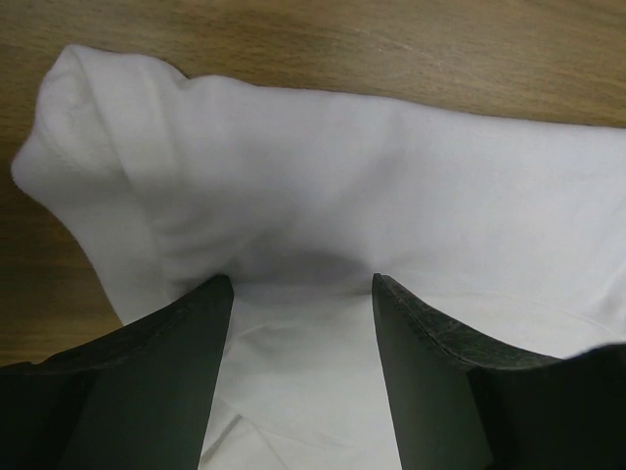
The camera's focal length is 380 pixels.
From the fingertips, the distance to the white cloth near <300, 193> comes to 3.5cm.
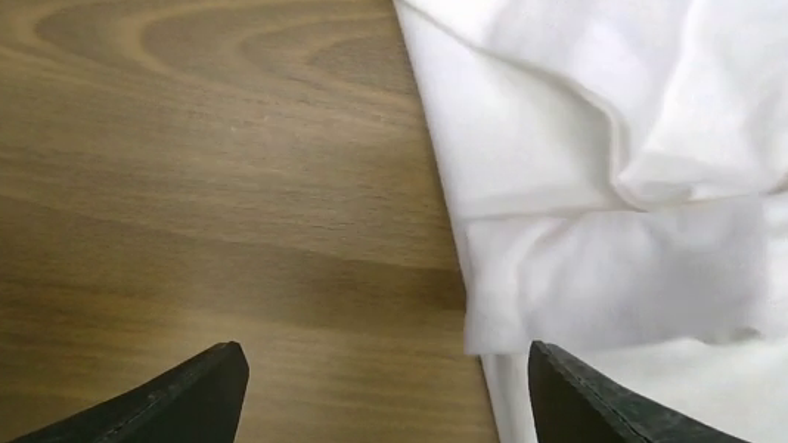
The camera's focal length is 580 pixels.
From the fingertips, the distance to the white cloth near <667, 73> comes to 12.7cm.
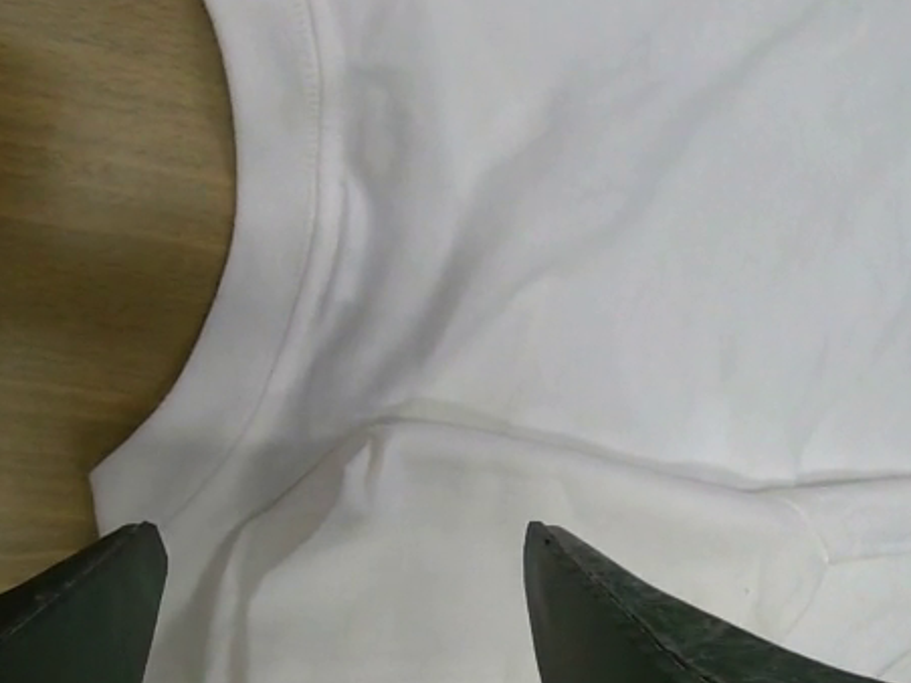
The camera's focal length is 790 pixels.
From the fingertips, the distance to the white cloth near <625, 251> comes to 13.9cm.
